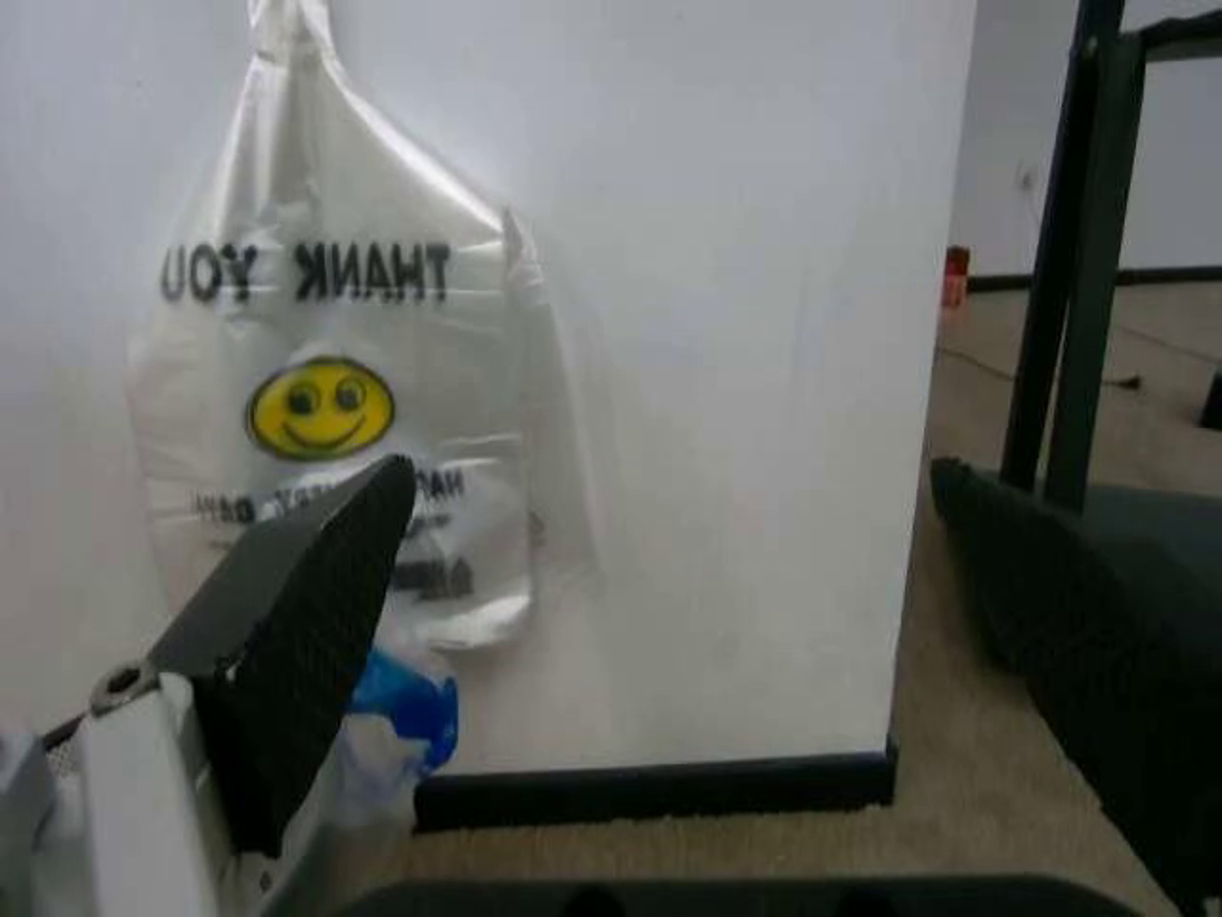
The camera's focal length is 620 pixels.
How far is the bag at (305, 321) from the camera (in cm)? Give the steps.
Real size ≈ 29.6 cm
Opposite edges: (141, 317), (521, 327)
Size in the image = √((521 - 141)² + (327 - 317)²) = 380 px
Distance = focal length · real size / size in the image = 620 · 29.6 / 380 = 48.3 cm
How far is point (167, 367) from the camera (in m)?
0.48
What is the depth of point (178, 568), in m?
0.51
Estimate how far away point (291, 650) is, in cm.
8.0
